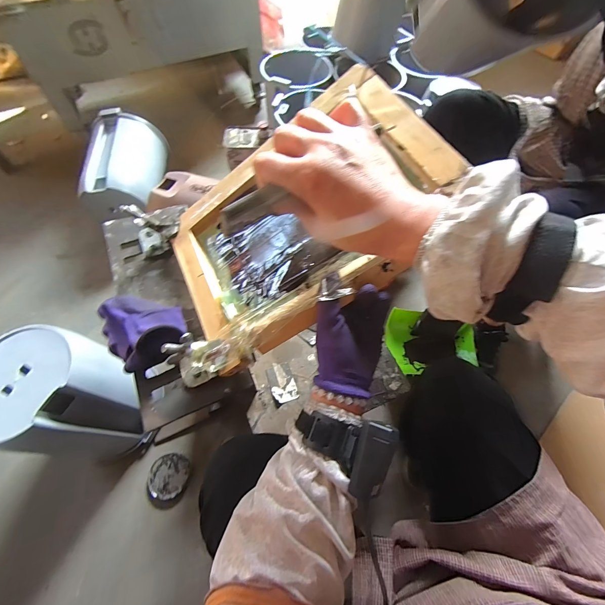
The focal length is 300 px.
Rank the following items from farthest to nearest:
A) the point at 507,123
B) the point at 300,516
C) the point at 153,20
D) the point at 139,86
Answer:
the point at 139,86, the point at 153,20, the point at 507,123, the point at 300,516

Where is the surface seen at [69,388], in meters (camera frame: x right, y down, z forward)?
(-0.441, 0.162, 0.565)

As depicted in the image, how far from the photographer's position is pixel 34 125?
1.404 meters

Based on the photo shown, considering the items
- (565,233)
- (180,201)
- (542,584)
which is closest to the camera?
(565,233)

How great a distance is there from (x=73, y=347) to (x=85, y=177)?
0.662 meters

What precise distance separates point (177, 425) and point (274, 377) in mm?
376

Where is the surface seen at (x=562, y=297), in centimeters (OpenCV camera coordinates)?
(15.7, -0.3, 18.0)

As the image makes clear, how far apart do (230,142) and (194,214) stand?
2.284 feet

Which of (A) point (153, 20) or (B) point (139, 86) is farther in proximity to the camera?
(B) point (139, 86)

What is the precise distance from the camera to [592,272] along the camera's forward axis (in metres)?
0.174

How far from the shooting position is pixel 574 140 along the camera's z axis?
680mm

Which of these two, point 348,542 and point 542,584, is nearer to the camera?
point 348,542

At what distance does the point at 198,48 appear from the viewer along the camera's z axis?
4.234ft

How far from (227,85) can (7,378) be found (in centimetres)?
174.4

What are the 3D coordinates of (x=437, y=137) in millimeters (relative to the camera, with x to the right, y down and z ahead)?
(145, -178, 318)

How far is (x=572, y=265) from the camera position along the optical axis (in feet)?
0.580

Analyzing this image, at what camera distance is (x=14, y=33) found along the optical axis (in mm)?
1016

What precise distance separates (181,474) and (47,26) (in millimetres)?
1611

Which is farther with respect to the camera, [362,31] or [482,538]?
[362,31]

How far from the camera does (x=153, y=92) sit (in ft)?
4.907

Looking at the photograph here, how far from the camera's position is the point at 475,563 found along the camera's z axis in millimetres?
353

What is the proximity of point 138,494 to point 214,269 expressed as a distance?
2.372 ft

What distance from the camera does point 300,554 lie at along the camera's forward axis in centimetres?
26.7
